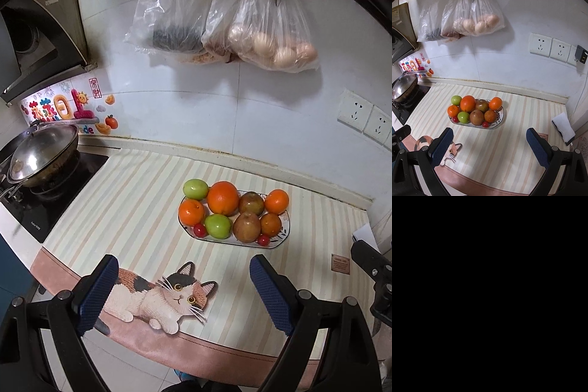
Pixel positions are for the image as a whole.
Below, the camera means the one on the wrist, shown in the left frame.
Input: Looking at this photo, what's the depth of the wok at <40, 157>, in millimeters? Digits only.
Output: 406
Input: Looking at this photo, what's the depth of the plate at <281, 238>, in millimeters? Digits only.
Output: 396
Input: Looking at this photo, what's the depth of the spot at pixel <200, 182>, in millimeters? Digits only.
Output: 441
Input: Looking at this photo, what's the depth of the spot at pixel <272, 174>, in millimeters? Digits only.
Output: 541
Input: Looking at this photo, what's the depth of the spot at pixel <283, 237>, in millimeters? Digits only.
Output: 395
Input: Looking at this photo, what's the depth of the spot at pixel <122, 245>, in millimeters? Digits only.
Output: 416
